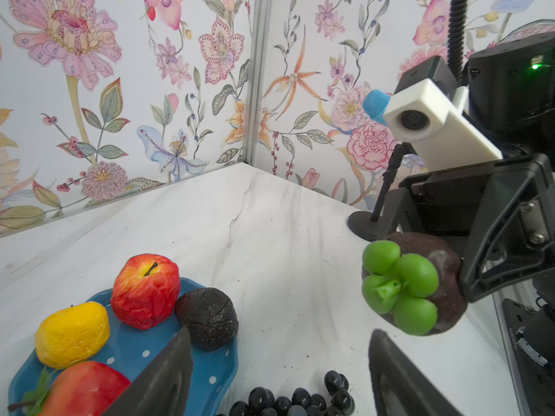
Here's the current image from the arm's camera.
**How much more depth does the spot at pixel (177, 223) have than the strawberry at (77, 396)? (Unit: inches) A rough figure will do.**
About 12 inches further away.

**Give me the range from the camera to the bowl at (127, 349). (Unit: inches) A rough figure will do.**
Looks like 11 inches.

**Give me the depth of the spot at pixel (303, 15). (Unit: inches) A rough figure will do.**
Looks like 27 inches.

